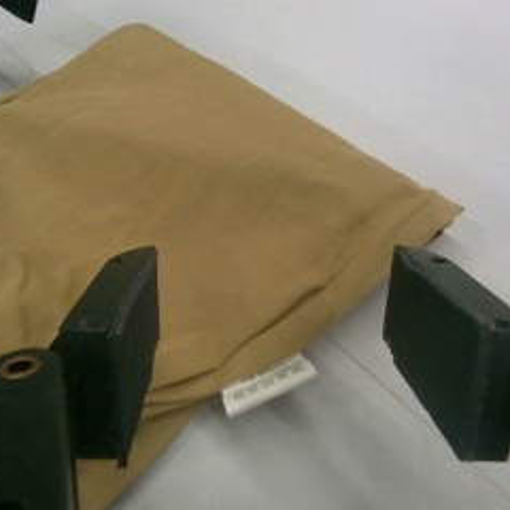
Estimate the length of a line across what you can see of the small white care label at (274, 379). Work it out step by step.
Physical span ≈ 3.0 cm
Endpoints: (224, 405), (312, 361)
Apparent span = sqrt((312 - 224)^2 + (405 - 361)^2) = 98 px
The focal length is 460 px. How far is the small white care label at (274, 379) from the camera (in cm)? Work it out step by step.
Distance from the camera = focal length * physical span / apparent span = 460 * 3.0 / 98 = 14.1 cm
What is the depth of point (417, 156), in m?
0.192
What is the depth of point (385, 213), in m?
0.162
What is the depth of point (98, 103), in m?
0.219
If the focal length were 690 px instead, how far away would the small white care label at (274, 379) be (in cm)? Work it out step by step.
Distance from the camera = focal length * physical span / apparent span = 690 * 3.0 / 98 = 21.1 cm
